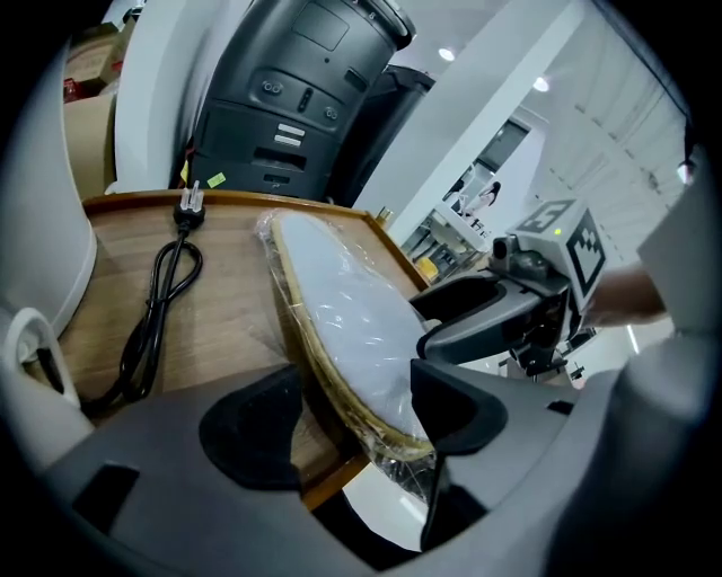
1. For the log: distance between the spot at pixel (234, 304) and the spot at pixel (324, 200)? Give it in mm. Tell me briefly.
From the spot at pixel (234, 304) to the spot at pixel (324, 200) it is 982 mm.
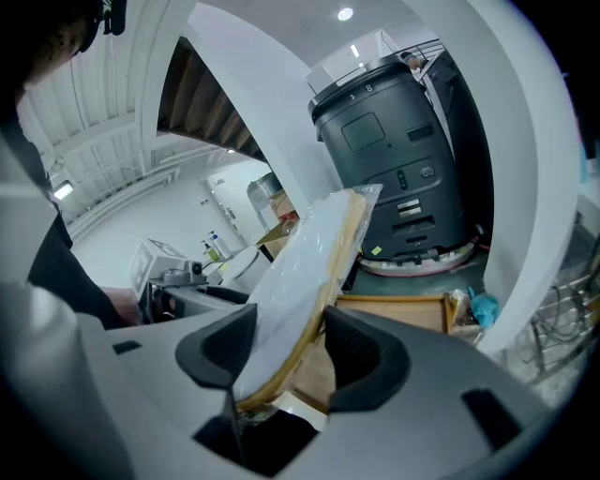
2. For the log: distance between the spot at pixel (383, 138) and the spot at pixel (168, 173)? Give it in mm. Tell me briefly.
From the spot at pixel (383, 138) to the spot at pixel (168, 173) it is 3354 mm.
